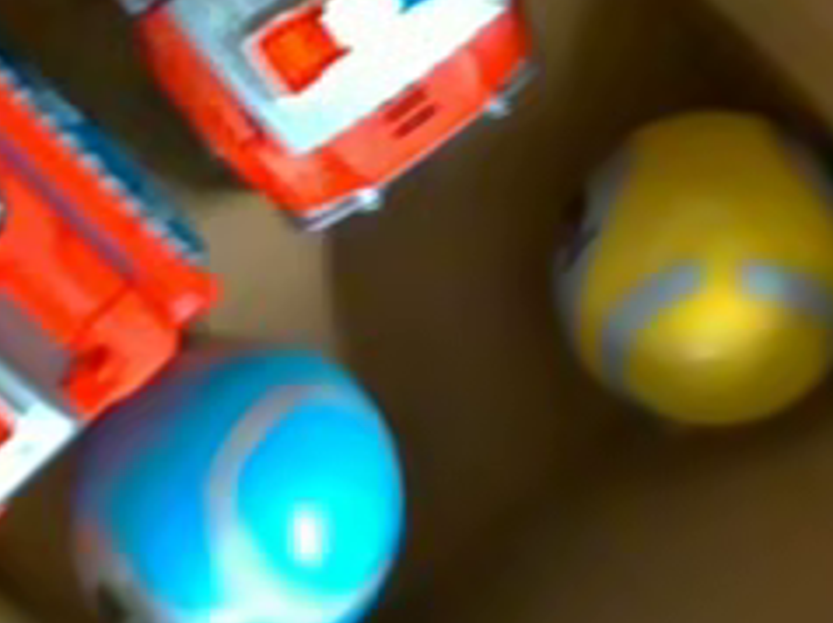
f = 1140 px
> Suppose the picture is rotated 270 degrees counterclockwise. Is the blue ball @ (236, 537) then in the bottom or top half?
top
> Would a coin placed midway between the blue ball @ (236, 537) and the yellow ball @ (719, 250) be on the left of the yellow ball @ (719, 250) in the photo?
yes
